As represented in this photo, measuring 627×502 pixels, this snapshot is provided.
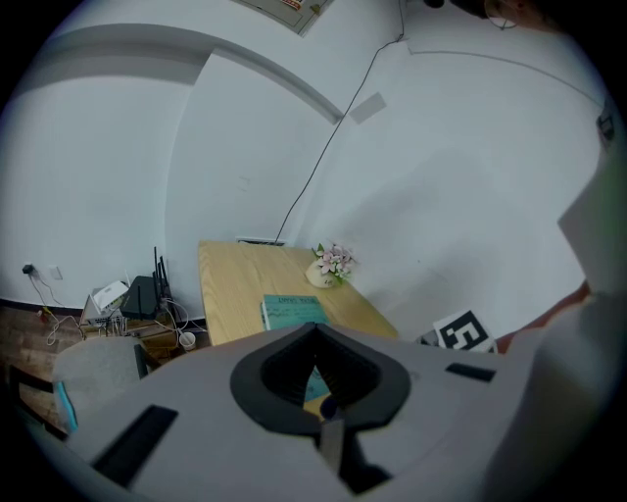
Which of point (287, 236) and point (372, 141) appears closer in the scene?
point (372, 141)

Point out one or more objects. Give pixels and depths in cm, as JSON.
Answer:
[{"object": "book", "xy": [292, 311], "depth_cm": 36.3}]

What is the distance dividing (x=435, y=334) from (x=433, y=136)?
72.1 cm

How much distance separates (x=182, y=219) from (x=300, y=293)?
60.9 centimetres

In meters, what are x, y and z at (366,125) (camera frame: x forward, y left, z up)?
(0.636, -0.290, 0.676)

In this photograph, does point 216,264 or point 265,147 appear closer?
point 216,264

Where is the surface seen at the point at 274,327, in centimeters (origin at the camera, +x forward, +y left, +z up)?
(29.8, 8.4, -17.0)

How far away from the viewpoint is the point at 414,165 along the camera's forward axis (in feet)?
1.612

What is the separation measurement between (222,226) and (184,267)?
308 mm

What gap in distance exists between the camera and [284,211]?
0.794 meters

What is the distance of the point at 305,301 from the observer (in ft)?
1.360

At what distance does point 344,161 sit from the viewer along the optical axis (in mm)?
752

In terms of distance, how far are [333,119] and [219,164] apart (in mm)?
609

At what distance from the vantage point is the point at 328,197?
0.835 meters

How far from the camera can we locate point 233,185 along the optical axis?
1.915ft

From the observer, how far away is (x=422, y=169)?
47.0 cm

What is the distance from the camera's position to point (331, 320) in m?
0.443

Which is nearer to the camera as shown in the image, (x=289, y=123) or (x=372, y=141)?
(x=289, y=123)
